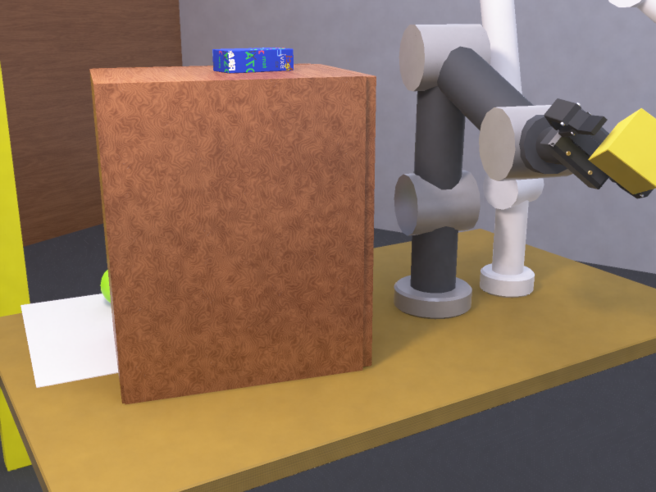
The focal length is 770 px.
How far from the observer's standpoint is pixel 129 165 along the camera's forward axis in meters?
0.87

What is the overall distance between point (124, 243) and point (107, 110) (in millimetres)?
153

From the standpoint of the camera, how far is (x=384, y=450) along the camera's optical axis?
257.9 centimetres

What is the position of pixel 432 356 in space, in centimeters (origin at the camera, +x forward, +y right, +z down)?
(107.8, 14.6, 15.4)

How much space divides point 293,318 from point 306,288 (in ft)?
0.14

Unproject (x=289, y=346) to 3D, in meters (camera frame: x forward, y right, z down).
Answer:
(0.990, -0.049, 0.129)

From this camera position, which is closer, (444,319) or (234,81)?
(234,81)

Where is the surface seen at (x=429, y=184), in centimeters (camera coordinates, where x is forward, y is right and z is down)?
(116.6, 15.3, -9.2)

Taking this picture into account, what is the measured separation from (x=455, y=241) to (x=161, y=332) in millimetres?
501

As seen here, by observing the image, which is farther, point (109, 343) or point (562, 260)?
point (562, 260)

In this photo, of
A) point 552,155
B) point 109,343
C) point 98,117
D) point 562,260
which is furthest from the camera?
point 562,260

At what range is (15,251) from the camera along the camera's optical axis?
2.30 m

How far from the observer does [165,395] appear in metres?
0.96

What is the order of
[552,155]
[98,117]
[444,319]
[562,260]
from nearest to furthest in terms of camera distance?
[98,117] → [552,155] → [444,319] → [562,260]

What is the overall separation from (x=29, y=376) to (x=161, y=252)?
0.931ft

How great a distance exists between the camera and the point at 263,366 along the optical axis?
98.7 centimetres

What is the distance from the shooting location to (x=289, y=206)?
36.88 inches

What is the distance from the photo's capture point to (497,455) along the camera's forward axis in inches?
100.37

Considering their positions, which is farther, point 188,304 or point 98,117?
point 188,304

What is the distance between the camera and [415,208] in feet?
3.81

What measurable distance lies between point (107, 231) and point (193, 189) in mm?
108

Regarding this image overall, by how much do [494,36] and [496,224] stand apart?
1.000ft

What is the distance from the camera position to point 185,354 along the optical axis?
0.95 meters
